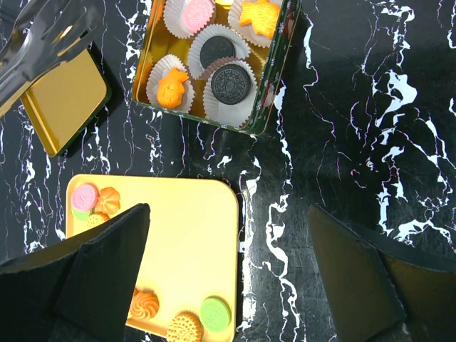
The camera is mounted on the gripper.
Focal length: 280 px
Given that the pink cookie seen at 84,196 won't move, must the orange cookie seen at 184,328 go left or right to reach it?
left
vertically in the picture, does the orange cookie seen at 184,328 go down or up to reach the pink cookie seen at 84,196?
up
